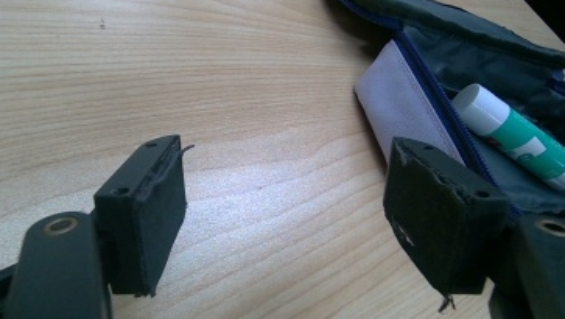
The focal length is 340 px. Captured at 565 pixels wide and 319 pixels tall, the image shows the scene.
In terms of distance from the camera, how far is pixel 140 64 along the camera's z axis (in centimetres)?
15.1

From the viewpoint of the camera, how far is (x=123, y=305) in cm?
10.2

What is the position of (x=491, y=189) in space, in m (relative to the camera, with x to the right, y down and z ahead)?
(0.044, 0.006, 0.074)

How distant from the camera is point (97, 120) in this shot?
0.421ft

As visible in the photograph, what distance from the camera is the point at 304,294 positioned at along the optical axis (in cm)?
13.1

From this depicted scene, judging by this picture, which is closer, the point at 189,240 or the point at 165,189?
the point at 165,189

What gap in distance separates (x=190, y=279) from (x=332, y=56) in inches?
6.53

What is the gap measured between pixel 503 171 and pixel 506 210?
0.631 feet

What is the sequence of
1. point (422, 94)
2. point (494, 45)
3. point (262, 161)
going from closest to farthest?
point (262, 161), point (422, 94), point (494, 45)

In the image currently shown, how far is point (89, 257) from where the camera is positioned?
5.8cm

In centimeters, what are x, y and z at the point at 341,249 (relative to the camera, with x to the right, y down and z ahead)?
(2.6, 4.0, 15.0)

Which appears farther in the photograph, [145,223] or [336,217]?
[336,217]

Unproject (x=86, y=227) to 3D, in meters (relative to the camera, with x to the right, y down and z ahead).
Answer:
(-0.039, 0.014, 0.065)

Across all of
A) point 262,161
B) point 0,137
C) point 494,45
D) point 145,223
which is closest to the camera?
point 145,223

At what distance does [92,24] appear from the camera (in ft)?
0.493

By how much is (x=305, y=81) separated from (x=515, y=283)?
151mm

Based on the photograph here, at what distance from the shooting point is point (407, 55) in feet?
0.632

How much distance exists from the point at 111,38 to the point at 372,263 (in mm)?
157

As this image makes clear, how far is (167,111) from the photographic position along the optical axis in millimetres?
145

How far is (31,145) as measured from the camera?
0.370ft

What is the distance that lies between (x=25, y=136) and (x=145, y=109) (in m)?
0.044

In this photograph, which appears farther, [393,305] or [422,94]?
[422,94]
